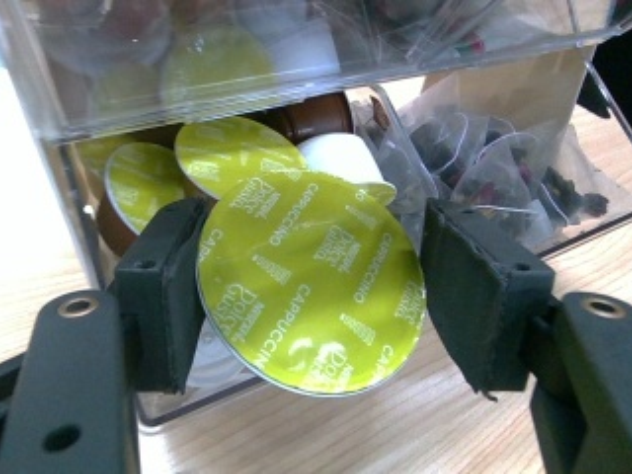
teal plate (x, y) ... not in this picture
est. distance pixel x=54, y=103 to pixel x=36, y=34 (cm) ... 1.8
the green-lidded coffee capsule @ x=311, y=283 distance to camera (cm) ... 8.2
